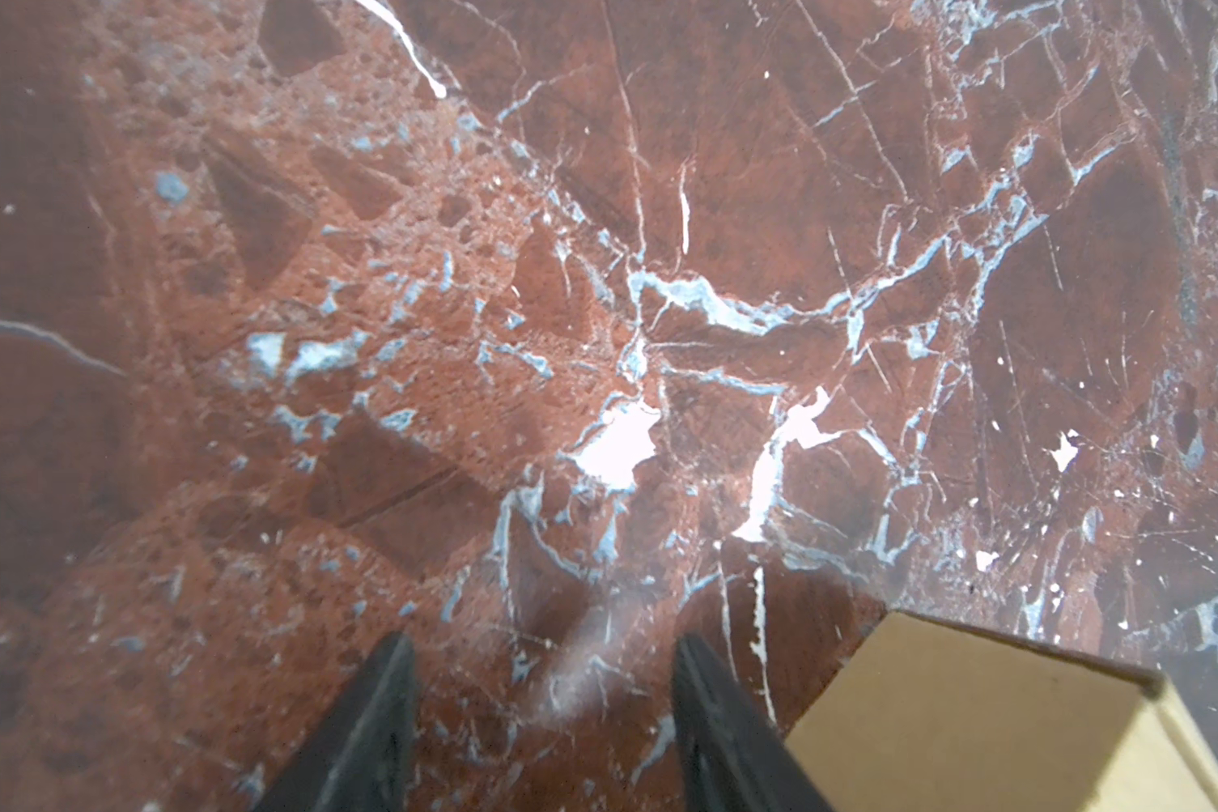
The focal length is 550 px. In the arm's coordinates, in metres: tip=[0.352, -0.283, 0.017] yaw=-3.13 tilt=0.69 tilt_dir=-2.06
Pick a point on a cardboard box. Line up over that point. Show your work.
Cardboard box: pixel (968, 733)
Going straight down, the gripper lands at: (520, 639)
Error right in the image ≈ 0.077 m
Error up in the image ≈ -0.015 m
Image right, in the arm's axes = (cos(yaw), sin(yaw)) = (cos(-3.13), sin(-3.13)) = (-1.000, -0.012)
Image up, in the arm's axes = (-sin(yaw), cos(yaw)) = (0.012, -1.000)
Move = error right * image right + error up * image up = 0.077 * (-1.000, -0.012) + (-0.015) * (0.012, -1.000) = (-0.077, 0.014) m
Target = tip + move = (0.352, -0.283) + (-0.077, 0.014) = (0.275, -0.269) m
Length of the move = sqrt((-0.077)^2 + 0.014^2) = 0.078 m
Lined up to begin with (within 0.02 m)? 0.078 >= 0.02, so no
